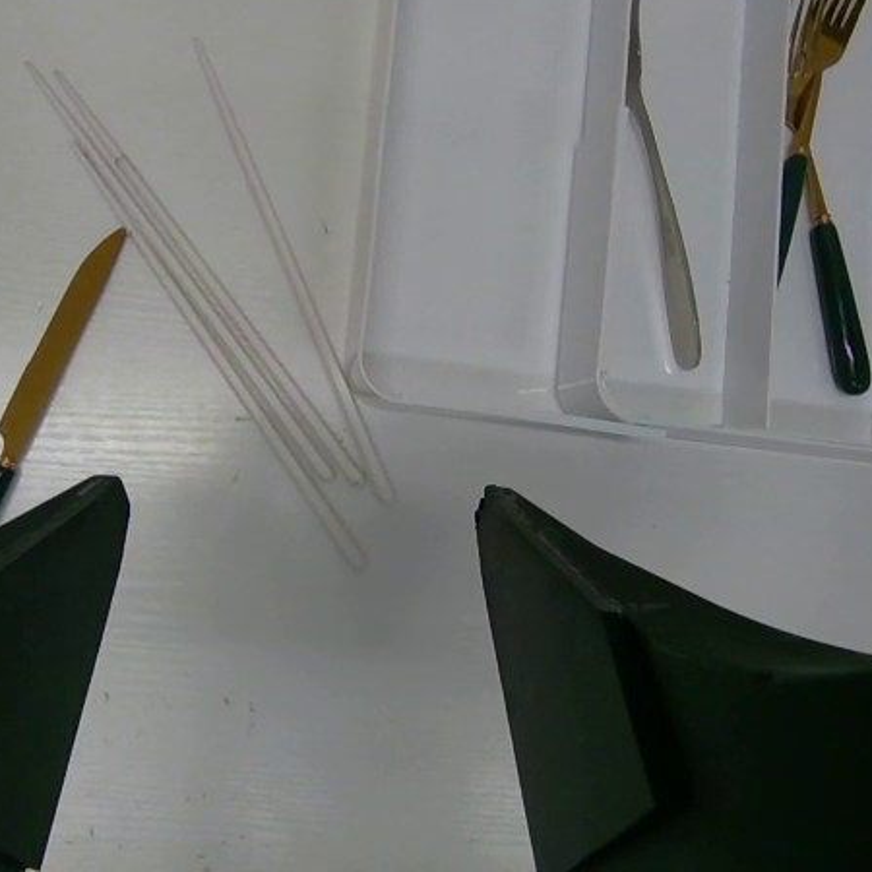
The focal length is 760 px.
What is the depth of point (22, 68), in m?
0.342
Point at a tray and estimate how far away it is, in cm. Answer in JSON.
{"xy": [510, 299], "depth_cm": 35.6}
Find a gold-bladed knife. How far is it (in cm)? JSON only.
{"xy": [45, 369], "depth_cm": 33.5}
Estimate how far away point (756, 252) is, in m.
0.349
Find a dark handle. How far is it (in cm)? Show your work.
Position in the image: (841, 320)
Opposite edges: (820, 223), (856, 393)
Size in pixels = sqrt((856 - 820)**2 + (393 - 223)**2) = 174 px
Physical size ~ 8.4 cm
Distance from the camera = focal length * physical size / size in pixels = 760 * 8.4 / 174 = 36.7 cm
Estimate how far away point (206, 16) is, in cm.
35.2
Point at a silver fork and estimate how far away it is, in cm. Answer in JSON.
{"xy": [673, 260], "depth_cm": 36.0}
